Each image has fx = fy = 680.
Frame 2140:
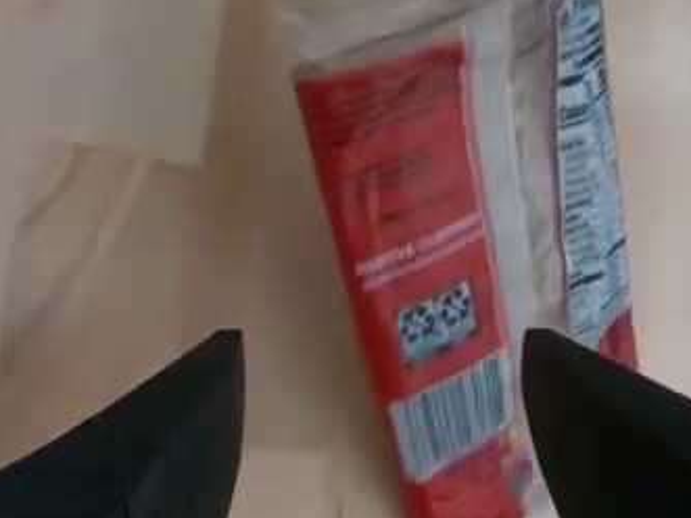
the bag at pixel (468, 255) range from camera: 7.1 inches
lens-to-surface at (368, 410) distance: 8.2 inches
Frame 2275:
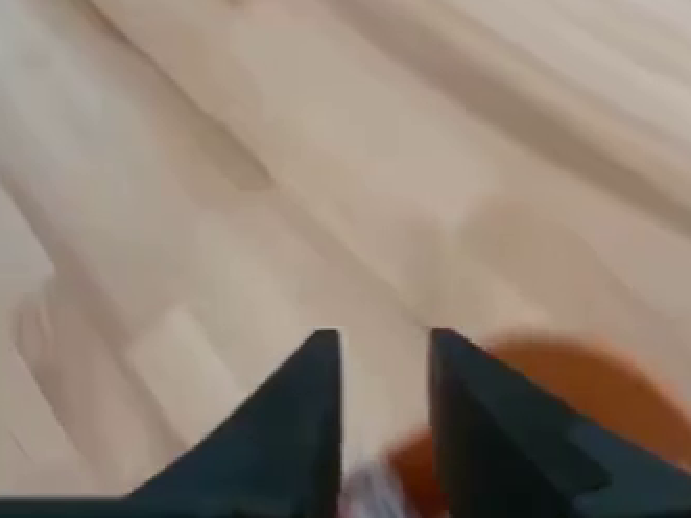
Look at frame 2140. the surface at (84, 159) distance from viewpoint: 7.3 inches
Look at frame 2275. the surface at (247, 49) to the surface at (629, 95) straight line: 9.9 inches
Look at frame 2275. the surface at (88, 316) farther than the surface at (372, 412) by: 2.6 inches
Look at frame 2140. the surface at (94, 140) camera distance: 7.3 inches
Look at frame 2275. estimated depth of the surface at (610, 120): 14.8 inches
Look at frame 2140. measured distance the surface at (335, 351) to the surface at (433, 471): 1.8 inches
